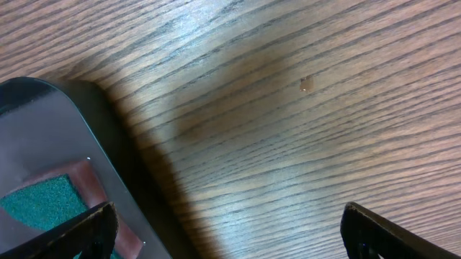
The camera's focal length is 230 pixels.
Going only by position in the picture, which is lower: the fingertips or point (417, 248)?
point (417, 248)
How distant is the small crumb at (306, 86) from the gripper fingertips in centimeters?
~10.3 centimetres
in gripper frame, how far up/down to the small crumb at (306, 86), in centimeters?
up: 3.2 centimetres
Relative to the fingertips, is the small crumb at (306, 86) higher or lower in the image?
higher
